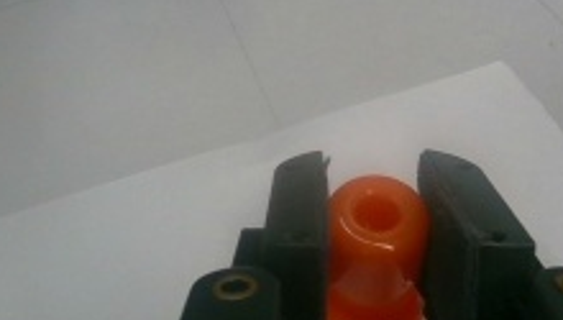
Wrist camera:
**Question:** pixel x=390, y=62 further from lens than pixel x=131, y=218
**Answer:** Yes.

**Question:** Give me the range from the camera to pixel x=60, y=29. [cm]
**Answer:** About 18.9 centimeters.

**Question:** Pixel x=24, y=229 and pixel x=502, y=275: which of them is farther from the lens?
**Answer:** Pixel x=24, y=229.

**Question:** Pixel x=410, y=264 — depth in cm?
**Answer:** About 8.0 centimeters.

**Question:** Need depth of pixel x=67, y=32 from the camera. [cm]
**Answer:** About 18.8 centimeters.

